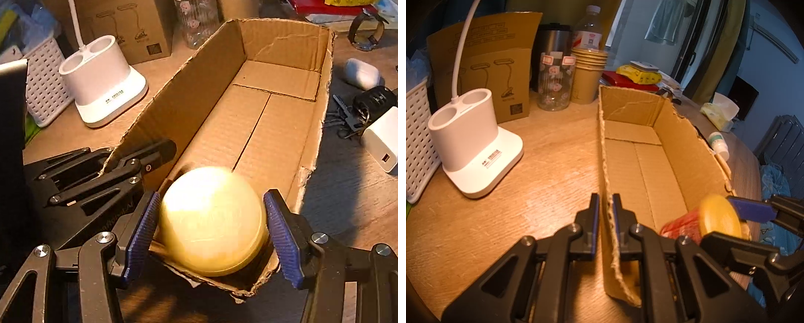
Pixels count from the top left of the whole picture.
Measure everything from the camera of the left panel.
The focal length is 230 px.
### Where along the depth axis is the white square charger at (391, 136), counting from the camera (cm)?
15.5cm

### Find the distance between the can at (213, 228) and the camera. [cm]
11.0cm

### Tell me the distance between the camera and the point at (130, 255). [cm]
7.4cm

